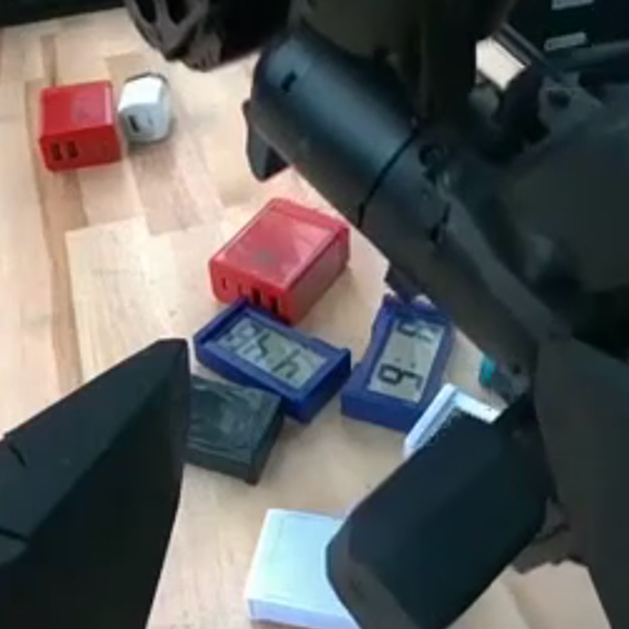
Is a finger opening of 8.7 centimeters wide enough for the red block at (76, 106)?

Yep

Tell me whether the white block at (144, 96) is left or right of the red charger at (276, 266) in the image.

Left

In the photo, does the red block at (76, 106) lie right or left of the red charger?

Left

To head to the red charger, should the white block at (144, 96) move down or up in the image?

Down

